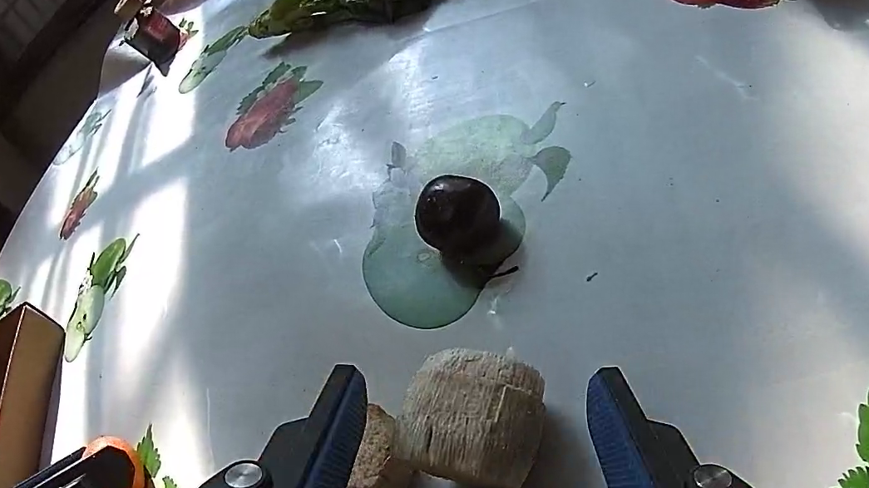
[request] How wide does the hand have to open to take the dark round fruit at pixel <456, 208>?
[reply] 1.1 inches, roughly.
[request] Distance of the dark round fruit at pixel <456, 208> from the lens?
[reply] It's roughly 6.2 inches from the lens.
